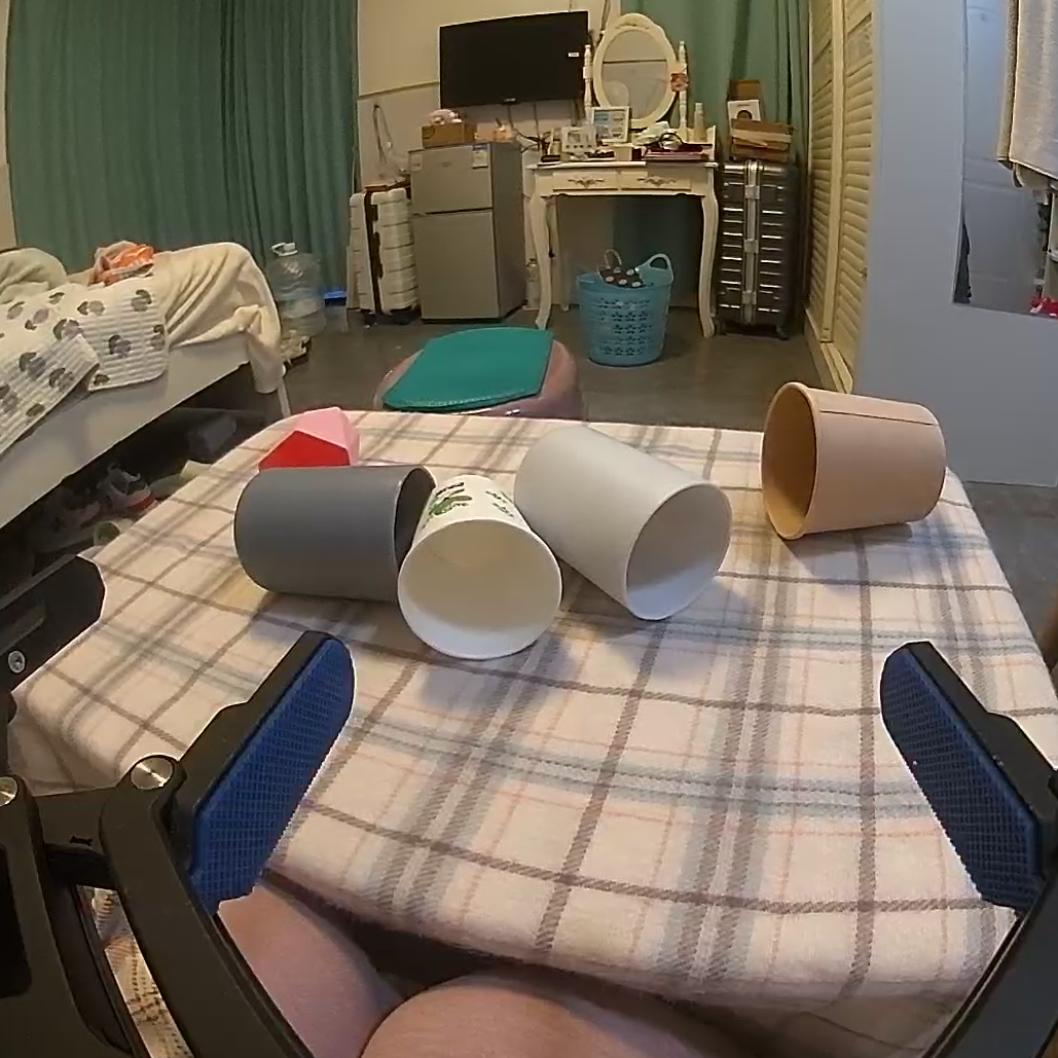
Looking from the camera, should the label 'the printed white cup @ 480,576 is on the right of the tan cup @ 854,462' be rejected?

yes

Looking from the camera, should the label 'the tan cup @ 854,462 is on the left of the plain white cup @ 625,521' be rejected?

yes

